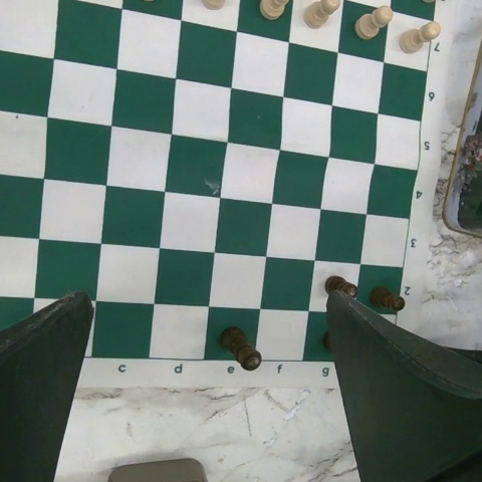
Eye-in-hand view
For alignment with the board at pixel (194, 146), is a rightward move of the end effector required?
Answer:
Nope
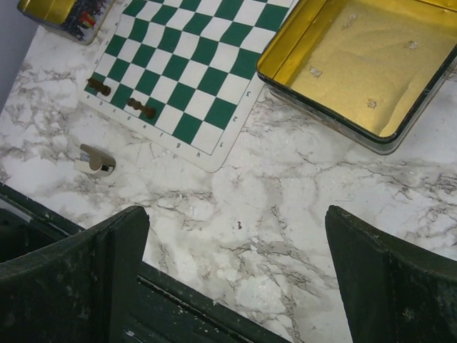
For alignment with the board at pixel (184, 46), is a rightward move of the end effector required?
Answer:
Nope
